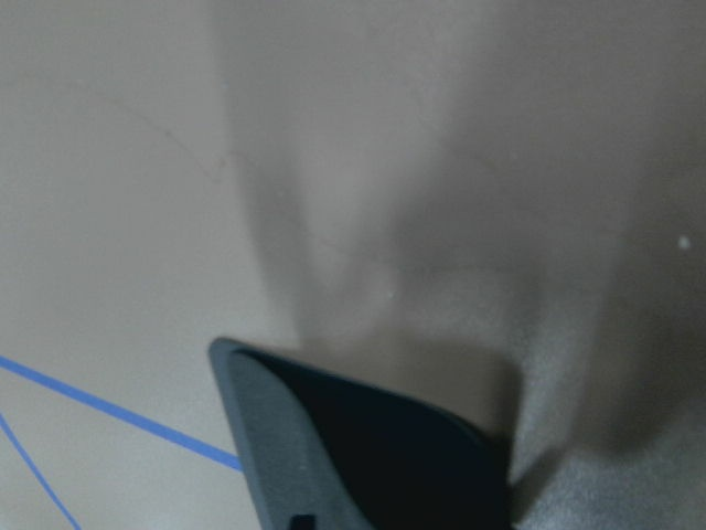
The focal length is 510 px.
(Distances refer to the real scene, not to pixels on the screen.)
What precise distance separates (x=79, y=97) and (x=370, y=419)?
0.11 meters

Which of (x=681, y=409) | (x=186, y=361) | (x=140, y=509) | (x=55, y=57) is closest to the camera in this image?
(x=681, y=409)

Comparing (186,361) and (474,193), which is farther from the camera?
(186,361)

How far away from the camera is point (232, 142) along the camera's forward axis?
11.2 centimetres

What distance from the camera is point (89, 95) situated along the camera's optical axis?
12.3cm

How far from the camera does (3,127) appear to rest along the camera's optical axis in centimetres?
14.6

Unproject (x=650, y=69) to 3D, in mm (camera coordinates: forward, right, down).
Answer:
(72, 42, -27)

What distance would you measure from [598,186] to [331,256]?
5.8cm

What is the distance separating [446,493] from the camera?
0.13 meters

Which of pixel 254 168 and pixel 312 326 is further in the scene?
pixel 312 326

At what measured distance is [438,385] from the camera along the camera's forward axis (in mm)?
127

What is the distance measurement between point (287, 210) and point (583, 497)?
3.97 inches

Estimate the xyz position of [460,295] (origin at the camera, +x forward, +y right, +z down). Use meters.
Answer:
(0.108, 0.023, 0.007)

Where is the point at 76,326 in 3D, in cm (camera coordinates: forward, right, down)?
(19.6, -10.7, 2.4)

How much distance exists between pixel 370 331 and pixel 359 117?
2.14 inches

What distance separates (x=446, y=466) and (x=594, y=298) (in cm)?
6.1

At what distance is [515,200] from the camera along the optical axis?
0.300 feet

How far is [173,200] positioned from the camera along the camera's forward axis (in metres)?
0.13

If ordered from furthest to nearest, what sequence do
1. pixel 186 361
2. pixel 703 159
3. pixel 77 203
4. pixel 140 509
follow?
pixel 140 509 > pixel 186 361 > pixel 77 203 > pixel 703 159

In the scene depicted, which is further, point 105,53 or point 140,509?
point 140,509

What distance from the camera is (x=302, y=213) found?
4.52 inches

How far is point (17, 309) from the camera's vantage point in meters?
0.21

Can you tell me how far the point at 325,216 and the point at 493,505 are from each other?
0.276 feet
